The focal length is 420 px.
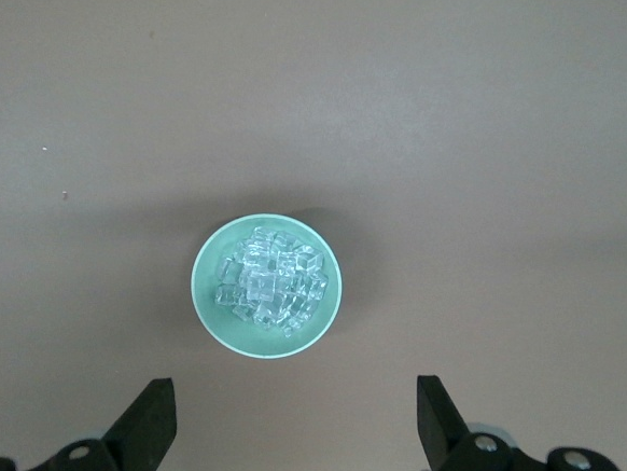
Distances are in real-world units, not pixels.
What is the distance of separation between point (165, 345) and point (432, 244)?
0.297 meters

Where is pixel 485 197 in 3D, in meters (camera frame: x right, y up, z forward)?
(0.172, 0.038, 0.413)

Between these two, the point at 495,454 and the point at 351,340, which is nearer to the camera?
the point at 495,454

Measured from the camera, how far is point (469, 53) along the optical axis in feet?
1.276

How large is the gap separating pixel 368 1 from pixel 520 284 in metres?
0.318

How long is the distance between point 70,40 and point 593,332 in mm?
600

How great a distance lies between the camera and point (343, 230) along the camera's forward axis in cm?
41.9

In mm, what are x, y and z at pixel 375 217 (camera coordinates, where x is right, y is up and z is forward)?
(62, 18, 416)

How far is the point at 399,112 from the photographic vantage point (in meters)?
0.399

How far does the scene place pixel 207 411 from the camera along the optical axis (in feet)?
1.486

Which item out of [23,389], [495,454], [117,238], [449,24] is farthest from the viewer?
[23,389]

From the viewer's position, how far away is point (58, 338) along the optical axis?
43.8 centimetres

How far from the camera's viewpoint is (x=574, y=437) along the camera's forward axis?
0.461m

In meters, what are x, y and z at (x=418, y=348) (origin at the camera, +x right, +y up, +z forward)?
(0.112, -0.120, 0.441)

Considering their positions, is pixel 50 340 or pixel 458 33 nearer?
pixel 458 33

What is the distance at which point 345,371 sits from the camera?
1.461 ft

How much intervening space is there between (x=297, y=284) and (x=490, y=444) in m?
0.306

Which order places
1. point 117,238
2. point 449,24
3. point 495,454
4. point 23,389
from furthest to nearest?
point 23,389 → point 117,238 → point 449,24 → point 495,454

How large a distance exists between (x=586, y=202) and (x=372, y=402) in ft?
1.004

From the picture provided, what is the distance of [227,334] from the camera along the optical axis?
394 mm

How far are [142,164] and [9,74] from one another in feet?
0.473

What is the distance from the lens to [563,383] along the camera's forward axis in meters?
0.449

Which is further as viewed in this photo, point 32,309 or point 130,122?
point 32,309
